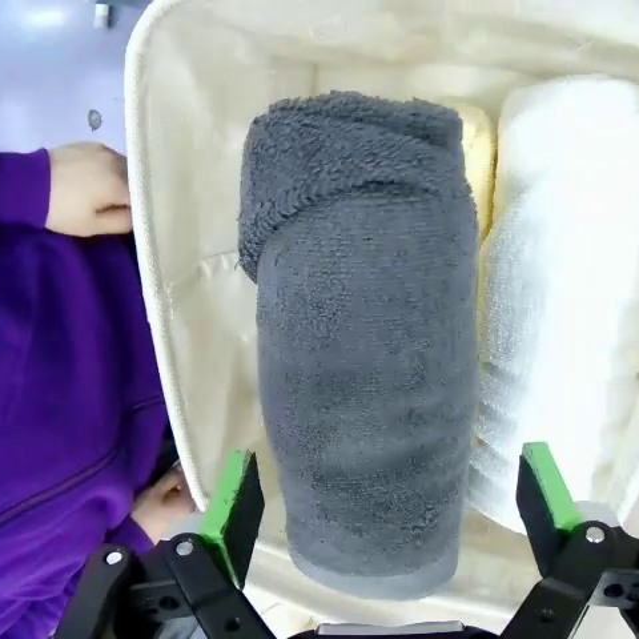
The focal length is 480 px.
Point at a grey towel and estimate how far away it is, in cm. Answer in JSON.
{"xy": [364, 346], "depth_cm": 13.5}
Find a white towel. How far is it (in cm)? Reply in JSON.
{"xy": [565, 306], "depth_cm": 16.7}
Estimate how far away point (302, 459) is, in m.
0.149
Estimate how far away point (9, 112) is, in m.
1.367
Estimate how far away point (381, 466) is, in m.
0.146
